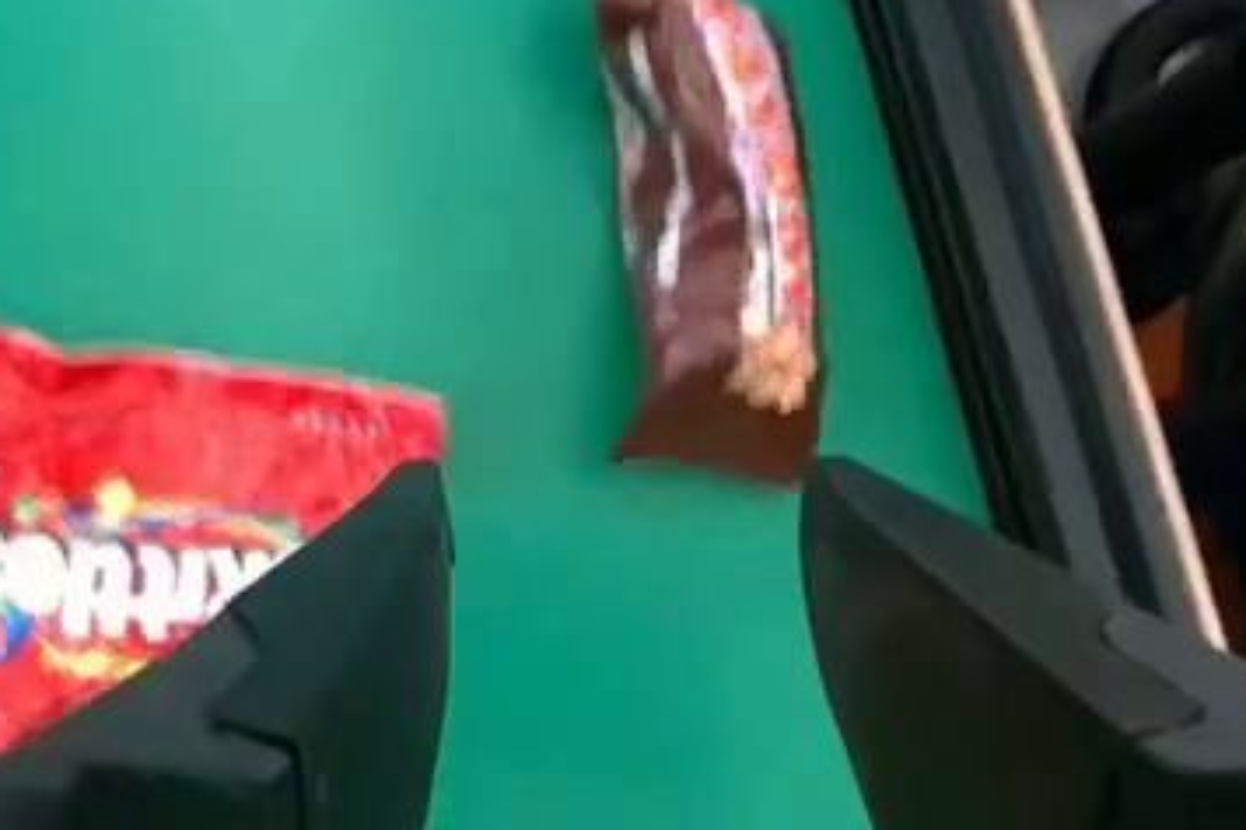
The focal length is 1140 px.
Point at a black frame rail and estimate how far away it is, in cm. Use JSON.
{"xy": [932, 236], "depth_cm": 20.2}
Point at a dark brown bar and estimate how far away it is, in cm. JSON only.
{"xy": [705, 218], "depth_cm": 17.3}
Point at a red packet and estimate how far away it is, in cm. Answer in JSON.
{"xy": [110, 569], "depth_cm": 17.2}
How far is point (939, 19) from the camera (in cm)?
20.1
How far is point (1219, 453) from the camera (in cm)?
53.9
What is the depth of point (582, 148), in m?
0.200
